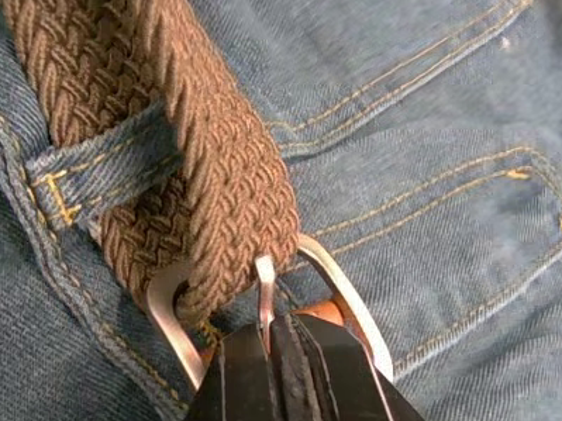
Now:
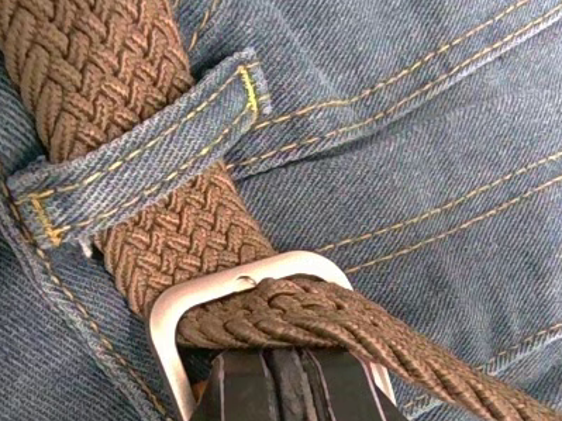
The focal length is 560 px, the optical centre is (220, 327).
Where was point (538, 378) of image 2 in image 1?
[486, 350]
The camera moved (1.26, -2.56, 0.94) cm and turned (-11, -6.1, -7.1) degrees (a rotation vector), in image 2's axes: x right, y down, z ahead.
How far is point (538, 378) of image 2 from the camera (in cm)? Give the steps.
In image 1: (486, 350)
Lens distortion: small
Without the rotation = (486, 350) rotated by (11, 6.1, 7.1) degrees = (566, 279)
Shift in y = 279 - 378 = -99 px
Pixels from centre = 279 - 327 = -48 px
Depth = (focal length * move down - pixels from centre * move ahead) / shift = (560 * (-2.56) - (-48) * 0.94) / (-99) = (-1433.6 - (-45.12)) / (-99) = -1388.48 / (-99) = 14.0 cm
